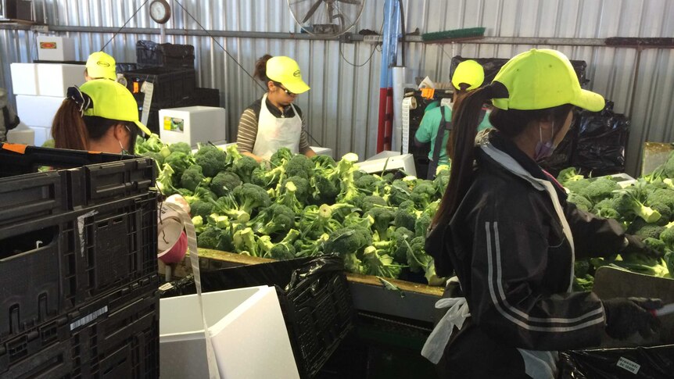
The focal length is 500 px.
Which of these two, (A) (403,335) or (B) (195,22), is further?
(B) (195,22)

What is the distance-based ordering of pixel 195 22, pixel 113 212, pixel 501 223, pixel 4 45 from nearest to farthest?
pixel 113 212 < pixel 501 223 < pixel 195 22 < pixel 4 45

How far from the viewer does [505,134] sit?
147 cm

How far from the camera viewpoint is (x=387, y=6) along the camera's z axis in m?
5.18

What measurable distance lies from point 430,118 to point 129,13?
4.76 metres

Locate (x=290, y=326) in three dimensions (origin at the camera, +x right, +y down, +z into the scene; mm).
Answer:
(-152, 447, 1639)

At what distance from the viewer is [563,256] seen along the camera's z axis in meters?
1.36

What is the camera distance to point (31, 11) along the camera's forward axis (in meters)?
7.31

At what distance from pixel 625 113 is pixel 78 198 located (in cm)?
526

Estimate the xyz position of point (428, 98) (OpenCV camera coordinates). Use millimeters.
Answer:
(871, -875, 4801)

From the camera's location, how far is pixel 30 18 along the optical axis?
7.31 metres

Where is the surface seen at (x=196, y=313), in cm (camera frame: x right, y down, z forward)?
(-44, 39, 157)

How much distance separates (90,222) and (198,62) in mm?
6222

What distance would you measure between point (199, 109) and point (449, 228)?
4.35m

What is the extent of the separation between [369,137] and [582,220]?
4355mm

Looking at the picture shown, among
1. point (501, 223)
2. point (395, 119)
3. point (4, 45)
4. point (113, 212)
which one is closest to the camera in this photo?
point (113, 212)

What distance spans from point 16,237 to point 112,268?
0.18 m

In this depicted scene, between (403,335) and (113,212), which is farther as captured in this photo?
(403,335)

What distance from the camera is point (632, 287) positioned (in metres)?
1.52

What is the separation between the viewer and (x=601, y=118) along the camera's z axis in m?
4.46

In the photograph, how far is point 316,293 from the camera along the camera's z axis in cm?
179

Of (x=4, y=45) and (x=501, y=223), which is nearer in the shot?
(x=501, y=223)

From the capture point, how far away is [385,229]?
7.75 feet
